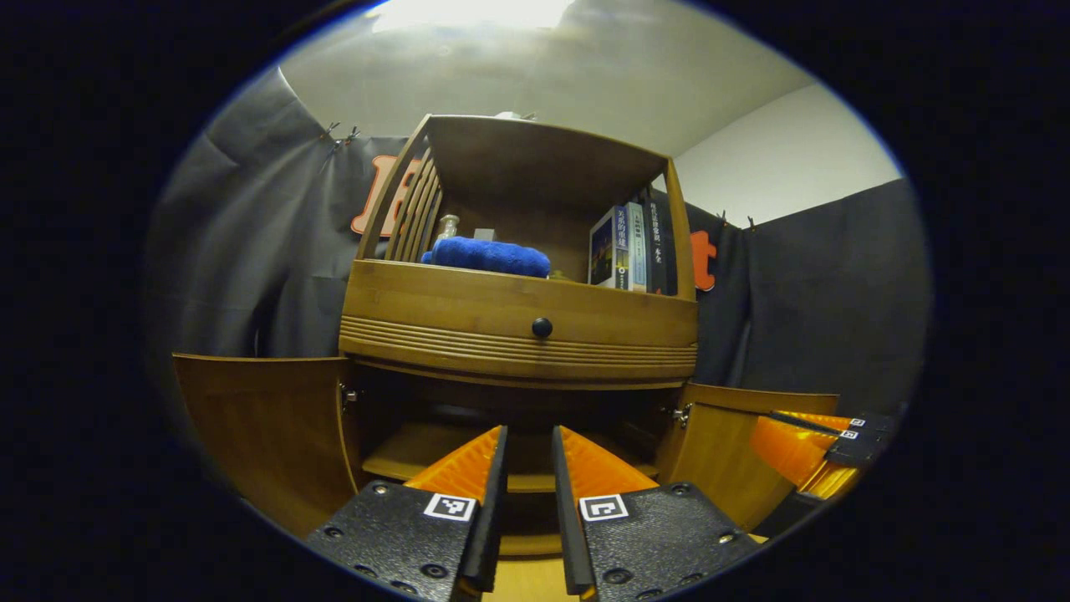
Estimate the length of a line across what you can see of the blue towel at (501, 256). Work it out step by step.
Real span ≈ 17.3 cm
Endpoints: (432, 248), (549, 262)
Span in pixels = √((549 − 432)² + (262 − 248)²) = 118 px
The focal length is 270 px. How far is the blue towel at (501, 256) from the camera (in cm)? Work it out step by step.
Depth = focal length × real span ÷ span in pixels = 270 × 17.3 ÷ 118 = 39.6 cm
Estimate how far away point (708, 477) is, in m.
0.250
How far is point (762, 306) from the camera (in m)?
0.823
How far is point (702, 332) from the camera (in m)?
0.886
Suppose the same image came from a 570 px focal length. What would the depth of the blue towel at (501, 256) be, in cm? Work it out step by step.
Depth = focal length × real span ÷ span in pixels = 570 × 17.3 ÷ 118 = 83.6 cm
